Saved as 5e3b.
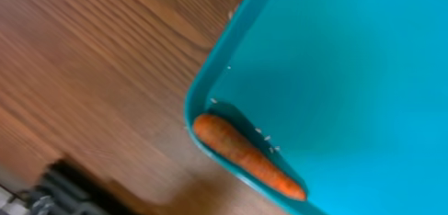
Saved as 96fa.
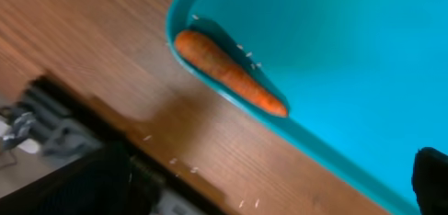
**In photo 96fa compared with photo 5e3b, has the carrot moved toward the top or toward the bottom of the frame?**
Toward the top

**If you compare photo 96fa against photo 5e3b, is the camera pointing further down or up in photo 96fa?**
Down

